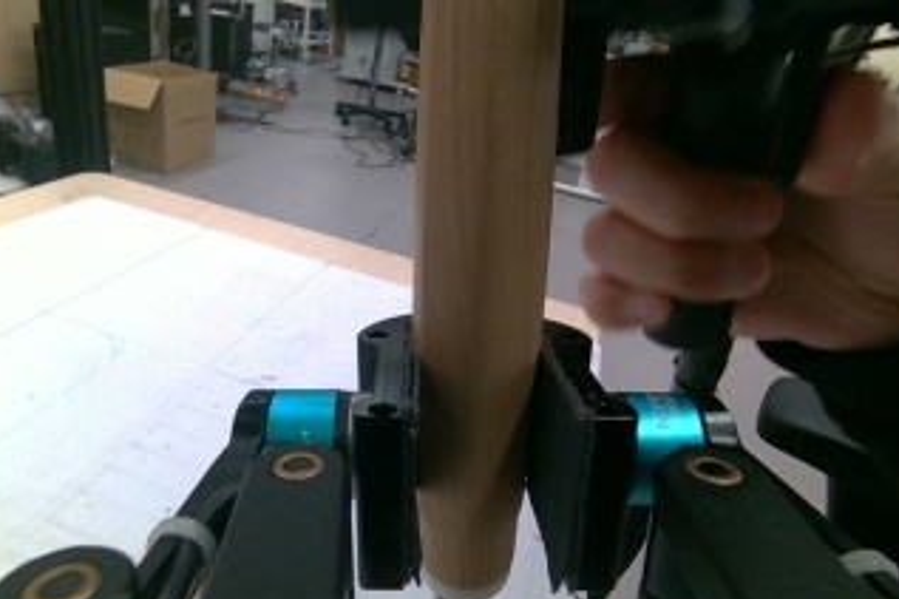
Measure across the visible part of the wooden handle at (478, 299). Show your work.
Actual size ~ 1.9 cm
Edges: (416, 297), (544, 302)
Apparent size = sqrt((544 - 416)**2 + (302 - 297)**2) = 128 px
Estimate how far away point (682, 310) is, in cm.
19.2
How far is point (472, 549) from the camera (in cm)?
10.3
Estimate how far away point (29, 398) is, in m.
0.340
